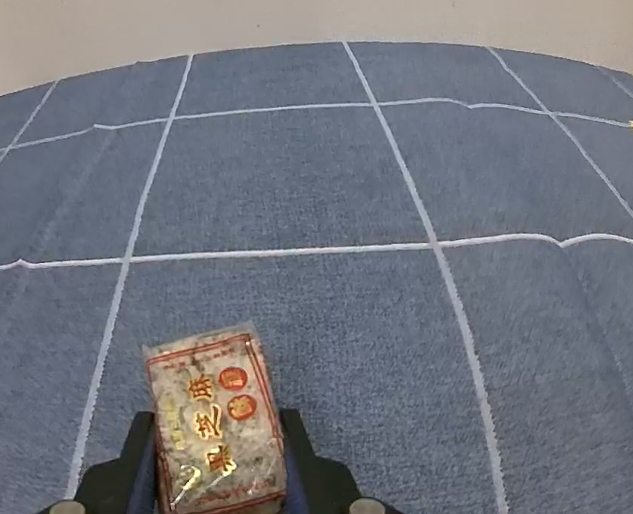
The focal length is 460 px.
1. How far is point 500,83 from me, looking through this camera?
The camera is 30.2 cm from point 500,83.
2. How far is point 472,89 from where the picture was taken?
It's 29.1 cm away.
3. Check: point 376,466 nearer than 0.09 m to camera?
no
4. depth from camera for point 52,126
Maybe 28.0 cm.
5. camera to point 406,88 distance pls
About 28.7 cm.
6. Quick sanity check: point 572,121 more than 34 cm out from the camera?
no
